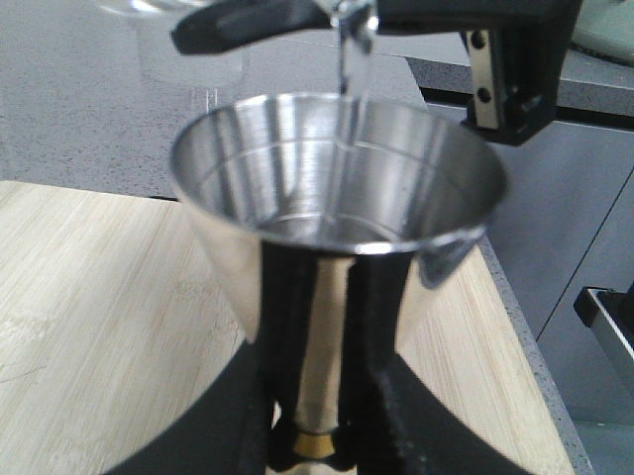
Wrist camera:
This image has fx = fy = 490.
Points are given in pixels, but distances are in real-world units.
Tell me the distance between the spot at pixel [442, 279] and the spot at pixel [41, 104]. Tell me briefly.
I'd say 429 mm.

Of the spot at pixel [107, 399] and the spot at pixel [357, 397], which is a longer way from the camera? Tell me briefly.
Looks like the spot at pixel [107, 399].

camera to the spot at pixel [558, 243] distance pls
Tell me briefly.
Estimated at 839 mm.

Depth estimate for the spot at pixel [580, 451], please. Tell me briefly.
I'd say 190 mm.

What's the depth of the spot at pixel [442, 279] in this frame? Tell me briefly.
68 mm from the camera.

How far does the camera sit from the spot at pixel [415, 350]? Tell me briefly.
That's 214 mm.

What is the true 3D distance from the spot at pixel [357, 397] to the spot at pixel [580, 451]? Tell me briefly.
Around 157 mm, point to point.

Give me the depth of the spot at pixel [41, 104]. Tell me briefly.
Estimated at 405 mm.

